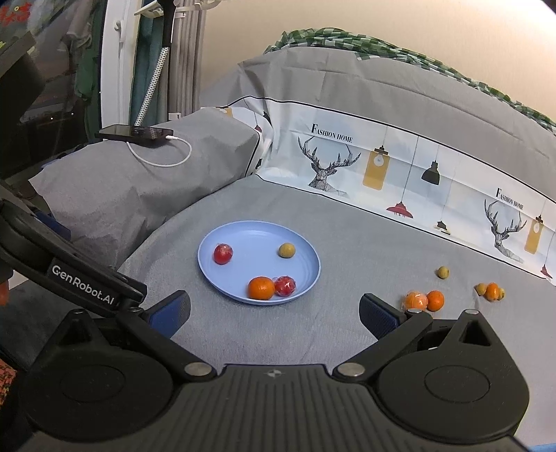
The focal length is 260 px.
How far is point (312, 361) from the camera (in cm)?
29.5
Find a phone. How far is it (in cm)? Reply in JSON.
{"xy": [139, 135], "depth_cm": 40.1}
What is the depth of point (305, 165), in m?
0.772
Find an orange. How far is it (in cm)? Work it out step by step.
Location: (261, 286)
Edges: (248, 286), (274, 289)
Apparent size = √((274 − 248)² + (289 − 286)²) = 26 px
Physical size ≈ 3.7 cm
Depth = focal length × physical size / apparent size = 260 × 3.7 / 26 = 37.0 cm
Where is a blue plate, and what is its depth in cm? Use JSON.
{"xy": [255, 242], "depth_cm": 47.1}
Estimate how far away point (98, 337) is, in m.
0.062
